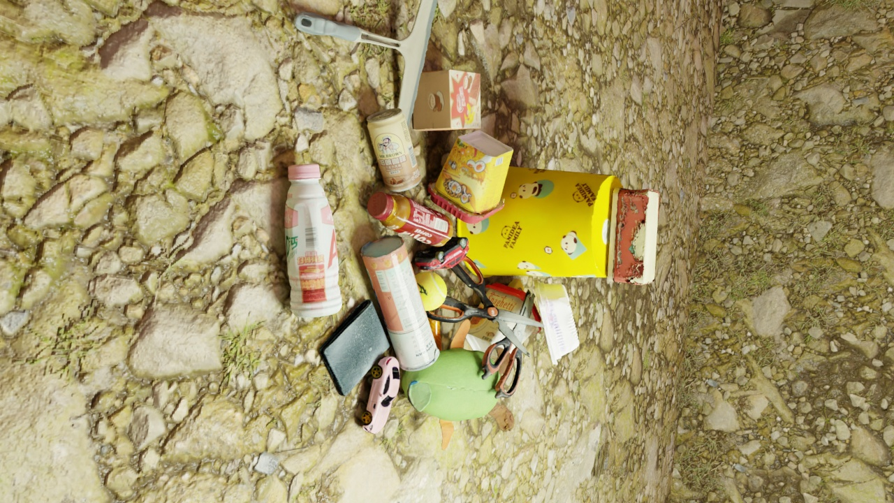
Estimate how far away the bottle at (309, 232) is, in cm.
84.2
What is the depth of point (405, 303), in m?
0.969
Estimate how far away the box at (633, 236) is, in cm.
113.5
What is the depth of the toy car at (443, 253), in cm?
110.9
